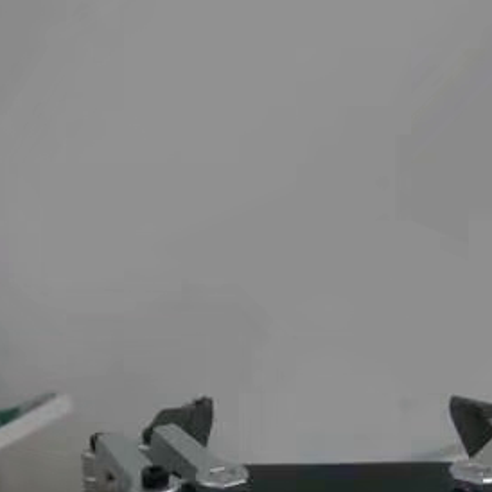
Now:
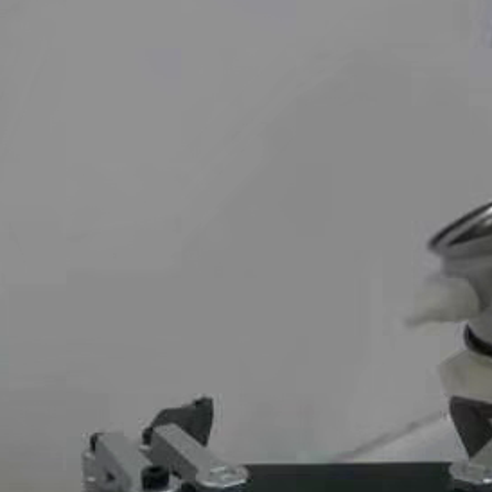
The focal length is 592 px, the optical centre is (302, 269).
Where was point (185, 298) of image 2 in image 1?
[290, 269]
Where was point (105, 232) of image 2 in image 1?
[217, 194]
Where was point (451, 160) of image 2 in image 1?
out of view
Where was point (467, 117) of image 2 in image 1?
out of view
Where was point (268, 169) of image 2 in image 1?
[389, 144]
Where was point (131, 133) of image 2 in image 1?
[254, 96]
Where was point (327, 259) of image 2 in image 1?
[442, 243]
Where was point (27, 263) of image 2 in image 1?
[140, 217]
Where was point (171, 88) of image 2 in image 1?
[298, 53]
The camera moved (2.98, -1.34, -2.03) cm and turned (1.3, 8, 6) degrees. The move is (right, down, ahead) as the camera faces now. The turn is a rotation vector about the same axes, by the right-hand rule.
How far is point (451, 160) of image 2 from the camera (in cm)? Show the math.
Same point in image 1: out of view, so can't triangulate
Depth ≈ 67.5 cm
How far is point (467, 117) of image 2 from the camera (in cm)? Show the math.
Same point in image 1: out of view, so can't triangulate
Depth ≈ 67.1 cm
